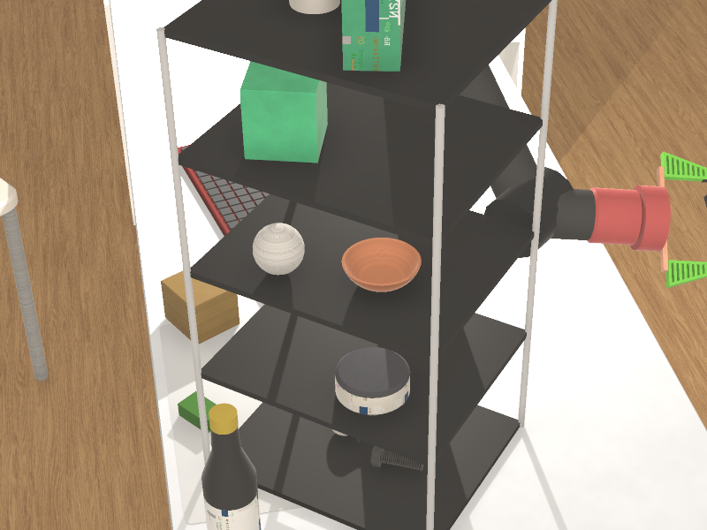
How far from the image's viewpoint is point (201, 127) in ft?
7.84

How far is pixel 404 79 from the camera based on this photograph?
131.1 centimetres

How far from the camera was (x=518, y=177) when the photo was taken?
5.473 ft

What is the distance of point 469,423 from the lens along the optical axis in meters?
1.80

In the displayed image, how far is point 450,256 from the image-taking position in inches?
62.54

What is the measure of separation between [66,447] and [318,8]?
63.97 inches

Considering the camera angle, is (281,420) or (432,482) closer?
(432,482)

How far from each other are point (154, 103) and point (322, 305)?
1031 mm

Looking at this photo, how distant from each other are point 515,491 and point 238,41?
0.67 m

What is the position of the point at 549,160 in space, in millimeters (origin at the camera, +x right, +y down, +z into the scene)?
(314, -168, 2295)

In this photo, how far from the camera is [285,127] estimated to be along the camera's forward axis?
4.757 ft

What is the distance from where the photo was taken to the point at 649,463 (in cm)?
175.5

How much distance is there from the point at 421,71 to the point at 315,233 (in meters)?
0.35

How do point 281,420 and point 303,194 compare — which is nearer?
point 303,194

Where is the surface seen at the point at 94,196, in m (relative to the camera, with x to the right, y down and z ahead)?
(-0.636, -0.168, 3.511)

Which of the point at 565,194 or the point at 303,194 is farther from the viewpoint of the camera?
the point at 565,194

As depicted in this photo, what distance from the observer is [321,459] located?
175.7 centimetres
